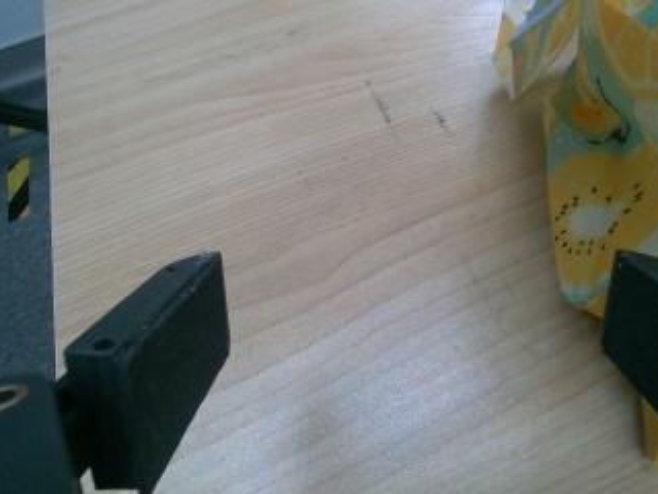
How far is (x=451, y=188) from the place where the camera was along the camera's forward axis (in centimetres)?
17.1

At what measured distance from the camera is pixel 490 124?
0.183 metres

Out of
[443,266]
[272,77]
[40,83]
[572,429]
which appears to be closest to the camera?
[572,429]

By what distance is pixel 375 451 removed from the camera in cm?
13.1

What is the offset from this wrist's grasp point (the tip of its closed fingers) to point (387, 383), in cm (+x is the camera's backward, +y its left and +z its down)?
(-2.7, 0.1, 3.6)

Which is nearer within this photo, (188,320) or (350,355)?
(188,320)

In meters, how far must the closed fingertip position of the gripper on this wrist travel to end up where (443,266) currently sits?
0.048

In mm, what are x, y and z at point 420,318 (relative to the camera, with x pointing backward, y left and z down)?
(-148, -31, 24)

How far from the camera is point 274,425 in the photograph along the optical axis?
0.140 m

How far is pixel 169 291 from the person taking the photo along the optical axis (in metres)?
0.082

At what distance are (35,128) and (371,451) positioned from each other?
1.323 metres

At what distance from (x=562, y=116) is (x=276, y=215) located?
112mm

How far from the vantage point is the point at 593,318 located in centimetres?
13.7

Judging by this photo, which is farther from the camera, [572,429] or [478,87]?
[478,87]

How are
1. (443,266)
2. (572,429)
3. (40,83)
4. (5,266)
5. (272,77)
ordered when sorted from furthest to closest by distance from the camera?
(40,83) → (5,266) → (272,77) → (443,266) → (572,429)

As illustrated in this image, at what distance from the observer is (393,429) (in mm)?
133

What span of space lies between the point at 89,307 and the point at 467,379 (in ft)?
0.459

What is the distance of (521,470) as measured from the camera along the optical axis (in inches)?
4.75

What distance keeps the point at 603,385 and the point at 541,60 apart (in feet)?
0.395

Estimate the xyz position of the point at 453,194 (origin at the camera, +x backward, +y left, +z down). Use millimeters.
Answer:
(-169, -48, -20)

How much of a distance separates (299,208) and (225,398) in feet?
0.245

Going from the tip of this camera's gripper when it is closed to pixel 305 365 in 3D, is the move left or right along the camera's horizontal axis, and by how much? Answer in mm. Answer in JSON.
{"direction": "left", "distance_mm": 27}

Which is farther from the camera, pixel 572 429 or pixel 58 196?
pixel 58 196

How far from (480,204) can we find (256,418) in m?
0.109

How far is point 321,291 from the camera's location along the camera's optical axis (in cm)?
16.0

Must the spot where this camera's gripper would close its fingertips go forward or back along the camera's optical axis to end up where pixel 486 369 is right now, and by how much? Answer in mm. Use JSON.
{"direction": "forward", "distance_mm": 23}

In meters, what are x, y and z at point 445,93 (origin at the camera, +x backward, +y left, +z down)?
(-0.196, -0.052, -0.069)
